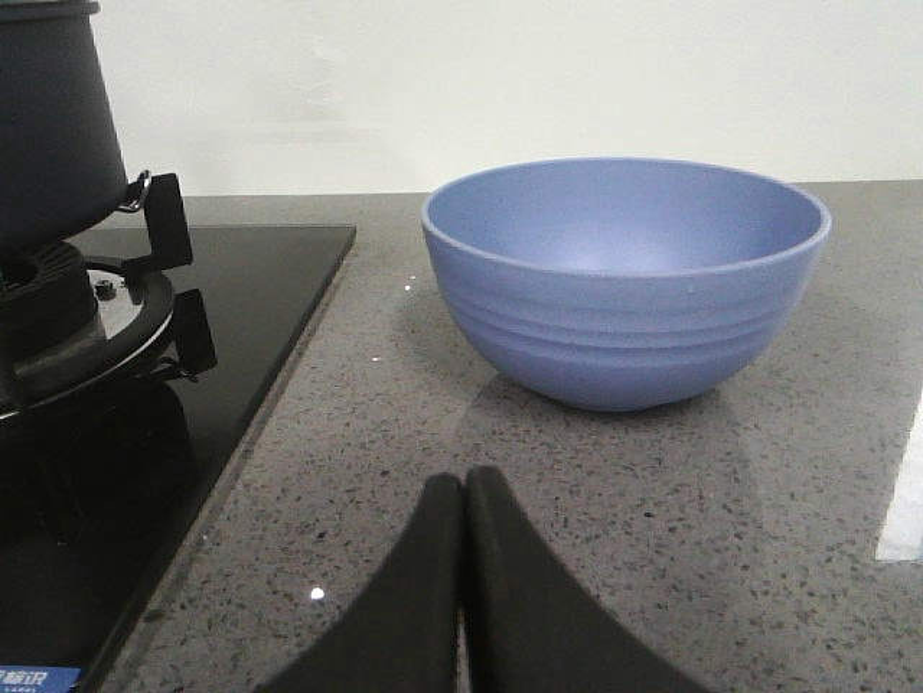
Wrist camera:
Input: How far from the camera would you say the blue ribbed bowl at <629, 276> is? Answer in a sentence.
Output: The z-distance from the camera to the blue ribbed bowl at <629, 276> is 20.5 cm.
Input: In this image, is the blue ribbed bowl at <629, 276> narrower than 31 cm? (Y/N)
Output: Y.
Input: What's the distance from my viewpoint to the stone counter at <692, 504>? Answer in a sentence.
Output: The camera is separated from the stone counter at <692, 504> by 22.6 cm.
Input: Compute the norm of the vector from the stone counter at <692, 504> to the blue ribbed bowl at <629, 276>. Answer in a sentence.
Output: In the real scene, the stone counter at <692, 504> and the blue ribbed bowl at <629, 276> are separated by 7.8 cm, point to point.
